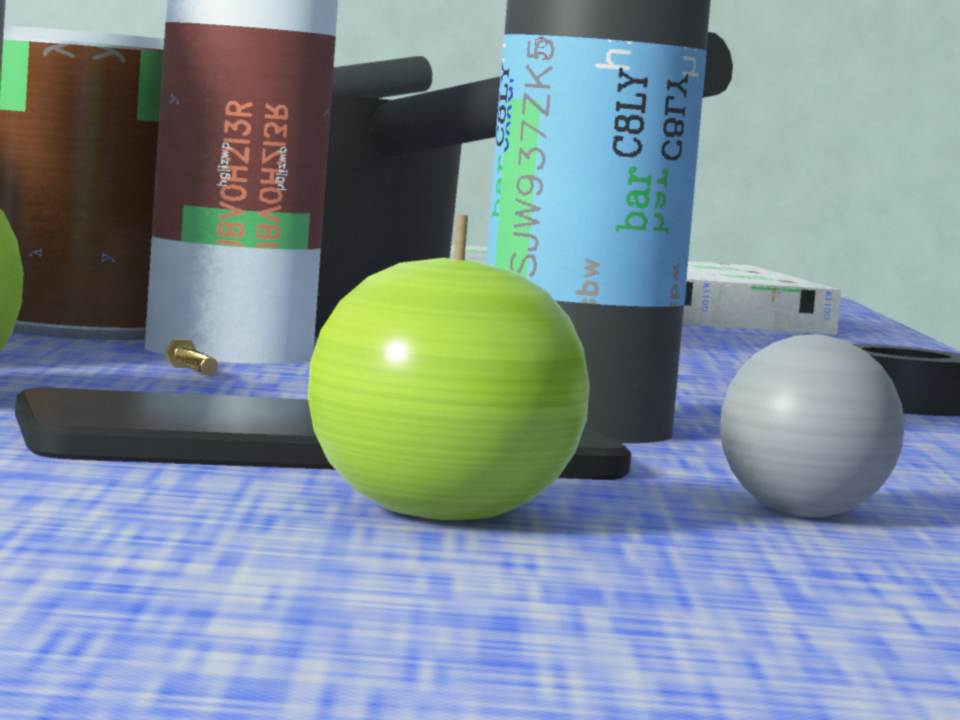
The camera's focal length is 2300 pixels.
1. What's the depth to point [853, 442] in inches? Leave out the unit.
21.1
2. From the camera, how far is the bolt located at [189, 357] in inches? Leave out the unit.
29.4
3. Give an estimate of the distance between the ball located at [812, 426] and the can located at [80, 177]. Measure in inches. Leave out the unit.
14.5
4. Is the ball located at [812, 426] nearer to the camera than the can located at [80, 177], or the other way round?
ball
